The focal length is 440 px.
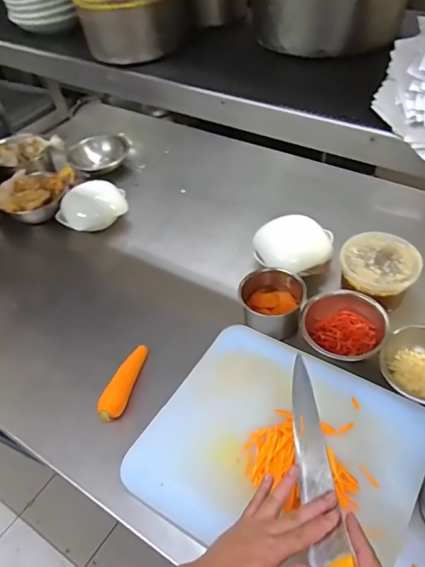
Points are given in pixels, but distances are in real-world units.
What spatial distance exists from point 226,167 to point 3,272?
25.96 inches

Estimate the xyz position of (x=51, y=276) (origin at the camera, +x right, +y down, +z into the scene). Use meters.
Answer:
(-0.391, -0.014, 1.082)

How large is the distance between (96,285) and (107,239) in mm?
146

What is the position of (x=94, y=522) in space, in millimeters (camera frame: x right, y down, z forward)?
(-395, 806, 1435)

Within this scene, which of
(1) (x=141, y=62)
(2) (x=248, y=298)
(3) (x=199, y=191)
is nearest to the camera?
(1) (x=141, y=62)

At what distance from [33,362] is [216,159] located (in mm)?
757

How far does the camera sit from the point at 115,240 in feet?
3.648

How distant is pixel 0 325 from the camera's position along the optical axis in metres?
1.017

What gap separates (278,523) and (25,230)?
988 millimetres

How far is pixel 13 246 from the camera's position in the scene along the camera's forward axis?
45.86 inches

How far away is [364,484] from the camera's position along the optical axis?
59.6 centimetres

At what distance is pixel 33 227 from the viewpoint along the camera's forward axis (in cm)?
117.8

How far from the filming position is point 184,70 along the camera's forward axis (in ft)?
1.765

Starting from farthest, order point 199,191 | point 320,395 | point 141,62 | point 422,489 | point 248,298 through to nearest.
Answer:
point 199,191, point 248,298, point 320,395, point 422,489, point 141,62

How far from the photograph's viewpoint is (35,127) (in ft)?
4.908

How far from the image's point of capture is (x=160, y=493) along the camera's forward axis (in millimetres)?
621

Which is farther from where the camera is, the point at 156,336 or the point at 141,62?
the point at 156,336

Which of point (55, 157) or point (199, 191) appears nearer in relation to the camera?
point (199, 191)

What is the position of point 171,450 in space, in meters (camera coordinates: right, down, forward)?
(-0.063, 0.260, 0.666)

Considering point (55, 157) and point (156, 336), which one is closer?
point (156, 336)

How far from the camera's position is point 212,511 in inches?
23.20

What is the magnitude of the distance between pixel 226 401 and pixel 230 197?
61.7 cm

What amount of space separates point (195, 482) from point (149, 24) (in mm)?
596
